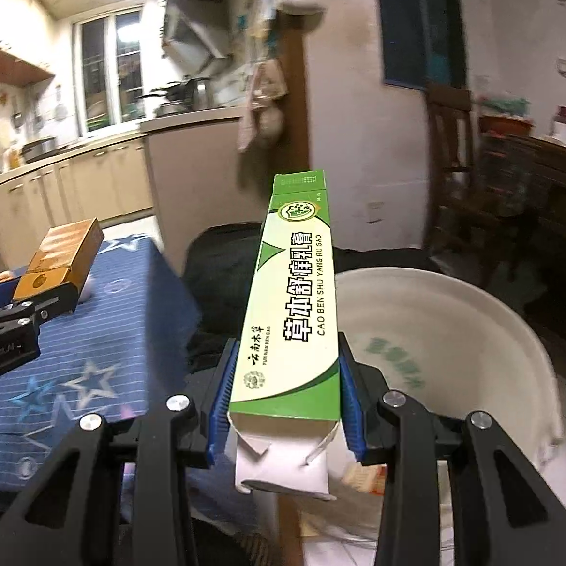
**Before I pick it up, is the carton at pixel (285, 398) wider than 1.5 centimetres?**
Yes

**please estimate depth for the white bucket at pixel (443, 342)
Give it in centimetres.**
29.9 centimetres

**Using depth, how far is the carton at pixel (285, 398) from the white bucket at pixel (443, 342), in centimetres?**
28.0 centimetres

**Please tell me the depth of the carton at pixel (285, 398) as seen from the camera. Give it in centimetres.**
8.7 centimetres

